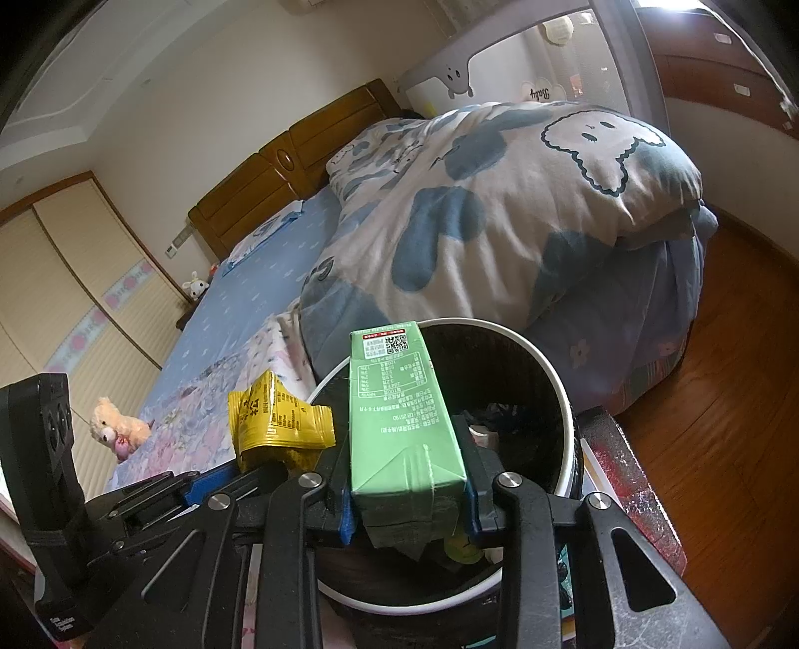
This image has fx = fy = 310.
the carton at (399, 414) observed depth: 10.0 cm.
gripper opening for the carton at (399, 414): 3.3 cm.
